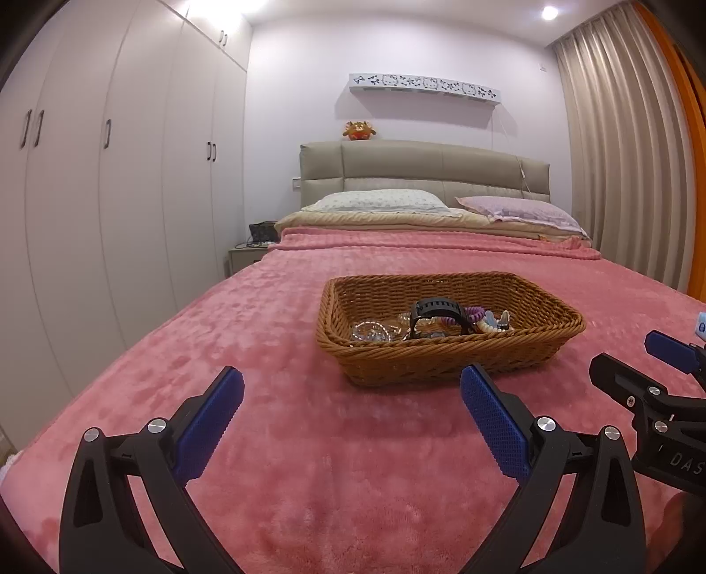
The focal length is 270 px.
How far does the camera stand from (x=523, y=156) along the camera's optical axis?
1.71 metres

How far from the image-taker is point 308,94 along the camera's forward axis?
1.66m

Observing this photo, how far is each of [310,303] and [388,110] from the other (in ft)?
6.15

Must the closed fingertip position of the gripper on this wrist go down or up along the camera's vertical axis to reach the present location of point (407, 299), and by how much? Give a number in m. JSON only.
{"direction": "up", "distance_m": 0.025}

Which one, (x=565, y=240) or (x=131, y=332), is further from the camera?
(x=565, y=240)

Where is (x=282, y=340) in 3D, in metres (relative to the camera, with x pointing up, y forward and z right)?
(-0.060, 0.329, -0.089)

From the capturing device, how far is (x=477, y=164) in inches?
63.08

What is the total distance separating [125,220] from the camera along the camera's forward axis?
2.628ft

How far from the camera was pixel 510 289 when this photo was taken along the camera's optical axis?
1.183ft

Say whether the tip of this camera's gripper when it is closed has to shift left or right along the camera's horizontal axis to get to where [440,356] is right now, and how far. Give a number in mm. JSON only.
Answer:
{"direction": "right", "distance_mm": 73}

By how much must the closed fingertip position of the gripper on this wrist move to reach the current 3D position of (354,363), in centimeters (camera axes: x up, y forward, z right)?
(-2.5, 9.2, 0.1)

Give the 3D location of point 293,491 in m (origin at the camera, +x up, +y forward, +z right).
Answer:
(-0.126, 0.135, -0.038)

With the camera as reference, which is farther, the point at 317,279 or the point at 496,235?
the point at 496,235

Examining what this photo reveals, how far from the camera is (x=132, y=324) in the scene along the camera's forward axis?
866 millimetres

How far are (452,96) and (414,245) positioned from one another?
5.174ft

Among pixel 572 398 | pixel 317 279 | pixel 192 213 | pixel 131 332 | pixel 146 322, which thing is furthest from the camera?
pixel 192 213

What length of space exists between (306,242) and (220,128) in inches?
47.26

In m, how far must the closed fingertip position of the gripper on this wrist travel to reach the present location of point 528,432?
0.09

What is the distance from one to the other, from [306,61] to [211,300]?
7.040 ft

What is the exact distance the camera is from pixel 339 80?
1613 mm

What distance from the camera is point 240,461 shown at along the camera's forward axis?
154mm

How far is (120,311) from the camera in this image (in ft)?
2.62

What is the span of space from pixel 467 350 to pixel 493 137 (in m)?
2.20

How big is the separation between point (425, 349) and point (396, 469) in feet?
0.30

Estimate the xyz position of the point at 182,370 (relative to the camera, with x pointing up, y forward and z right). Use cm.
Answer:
(-8.8, 25.3, -19.3)

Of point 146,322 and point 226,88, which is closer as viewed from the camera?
point 146,322

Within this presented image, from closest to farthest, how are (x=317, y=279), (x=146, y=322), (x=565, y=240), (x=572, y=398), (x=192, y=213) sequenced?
(x=572, y=398) → (x=317, y=279) → (x=146, y=322) → (x=565, y=240) → (x=192, y=213)
